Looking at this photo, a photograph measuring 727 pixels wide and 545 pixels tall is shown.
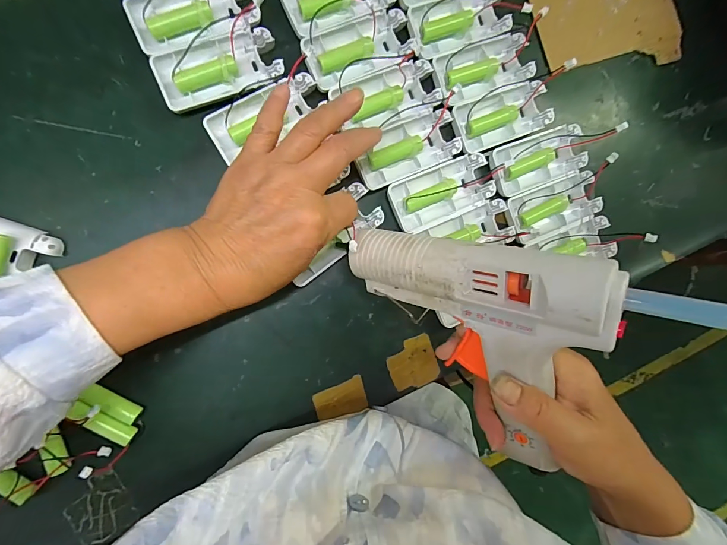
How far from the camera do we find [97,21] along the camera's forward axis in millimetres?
275

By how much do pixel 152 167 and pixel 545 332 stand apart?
30.8 cm

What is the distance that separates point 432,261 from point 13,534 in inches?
14.51

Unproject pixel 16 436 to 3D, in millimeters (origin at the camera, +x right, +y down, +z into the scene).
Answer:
(-170, 81, 174)

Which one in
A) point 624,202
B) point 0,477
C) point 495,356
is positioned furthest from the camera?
point 624,202

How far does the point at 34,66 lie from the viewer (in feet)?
0.883

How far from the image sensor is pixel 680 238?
14.29 inches

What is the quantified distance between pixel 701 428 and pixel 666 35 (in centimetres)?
155.0

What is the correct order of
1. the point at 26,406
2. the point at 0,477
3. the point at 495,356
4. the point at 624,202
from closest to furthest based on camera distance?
the point at 26,406, the point at 495,356, the point at 0,477, the point at 624,202

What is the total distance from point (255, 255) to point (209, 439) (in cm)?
18.1

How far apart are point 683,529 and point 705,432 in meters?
1.553

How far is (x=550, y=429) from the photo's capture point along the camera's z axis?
0.209m

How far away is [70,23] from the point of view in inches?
10.75

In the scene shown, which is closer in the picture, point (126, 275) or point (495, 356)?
point (126, 275)

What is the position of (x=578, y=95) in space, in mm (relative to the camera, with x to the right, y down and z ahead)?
(204, -167, 336)

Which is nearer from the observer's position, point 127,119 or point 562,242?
point 127,119

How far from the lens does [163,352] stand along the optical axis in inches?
11.26

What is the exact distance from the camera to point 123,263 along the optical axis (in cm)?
20.0

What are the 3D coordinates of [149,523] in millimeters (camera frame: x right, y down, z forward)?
(-101, 119, 168)

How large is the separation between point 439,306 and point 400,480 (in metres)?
0.128

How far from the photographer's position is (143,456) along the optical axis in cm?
28.7

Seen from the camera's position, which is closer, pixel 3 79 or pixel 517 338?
pixel 517 338

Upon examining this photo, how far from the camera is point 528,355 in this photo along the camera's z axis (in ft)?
0.710
